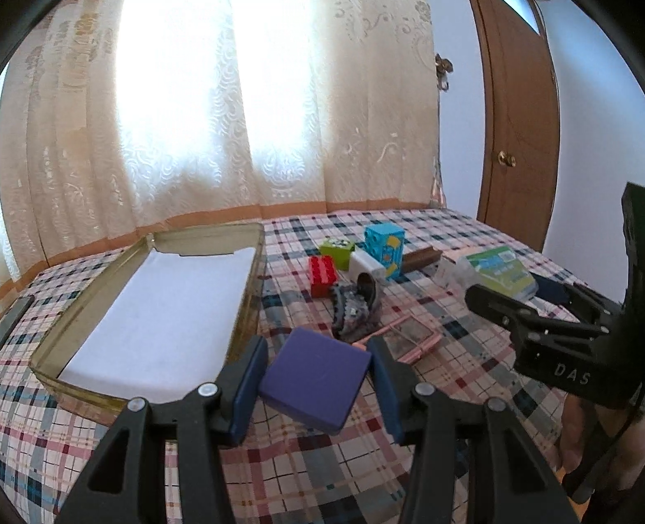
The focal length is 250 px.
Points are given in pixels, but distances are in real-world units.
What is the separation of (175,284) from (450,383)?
0.318 m

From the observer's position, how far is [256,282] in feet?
0.794

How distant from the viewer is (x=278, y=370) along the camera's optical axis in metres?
0.097

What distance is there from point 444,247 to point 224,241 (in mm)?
366

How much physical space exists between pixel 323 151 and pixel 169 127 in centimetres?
33.6

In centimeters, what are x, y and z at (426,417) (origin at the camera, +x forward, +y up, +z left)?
(6.2, -4.7, -3.2)

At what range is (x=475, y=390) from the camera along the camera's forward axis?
15.4 centimetres

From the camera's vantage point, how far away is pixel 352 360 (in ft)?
0.331

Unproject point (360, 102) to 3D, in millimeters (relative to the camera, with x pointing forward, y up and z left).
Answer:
(465, 349, -84)

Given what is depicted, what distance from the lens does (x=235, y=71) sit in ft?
1.151

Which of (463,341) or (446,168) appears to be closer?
(463,341)

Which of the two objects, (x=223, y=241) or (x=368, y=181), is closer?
(x=223, y=241)

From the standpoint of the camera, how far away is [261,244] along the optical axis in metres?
0.287

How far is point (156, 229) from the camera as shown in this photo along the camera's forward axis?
0.451 m

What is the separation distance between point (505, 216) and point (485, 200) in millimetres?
168

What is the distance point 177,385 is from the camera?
0.150 m

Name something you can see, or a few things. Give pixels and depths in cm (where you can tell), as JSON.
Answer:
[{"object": "plaid cloth", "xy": [307, 469], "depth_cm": 10.8}, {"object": "curtain", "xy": [364, 119], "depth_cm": 48.7}, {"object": "open tin", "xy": [249, 292]}]

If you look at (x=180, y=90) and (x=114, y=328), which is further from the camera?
(x=180, y=90)
